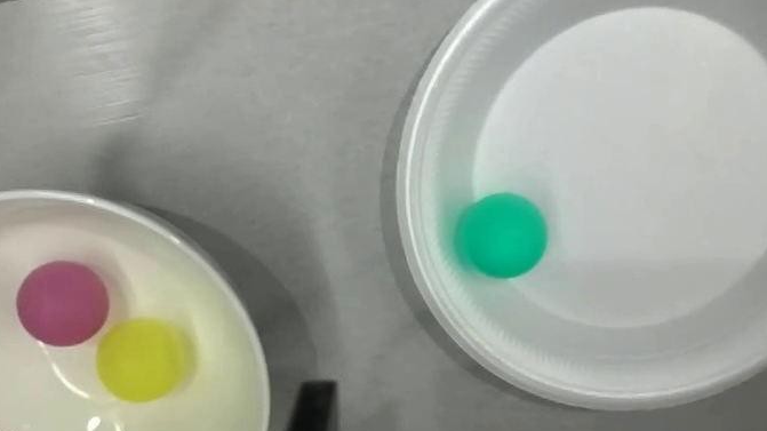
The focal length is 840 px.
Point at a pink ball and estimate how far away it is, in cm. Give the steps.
Location: (61, 292)
Opposite edges: (62, 261), (62, 345)
Apparent span = 345 - 261 = 84 px
Physical span ≈ 3.8 cm
Distance from the camera = focal length * physical span / apparent span = 840 * 3.8 / 84 = 38.0 cm
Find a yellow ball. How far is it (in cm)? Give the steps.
Location: (143, 358)
Opposite edges: (96, 360), (190, 360)
Apparent span = 190 - 96 = 94 px
Physical span ≈ 4.2 cm
Distance from the camera = focal length * physical span / apparent span = 840 * 4.2 / 94 = 37.5 cm
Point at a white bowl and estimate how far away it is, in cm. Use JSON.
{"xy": [655, 89], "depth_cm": 38.8}
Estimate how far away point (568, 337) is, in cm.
41.7
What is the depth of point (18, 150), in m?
0.395
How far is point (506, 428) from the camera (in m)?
0.450
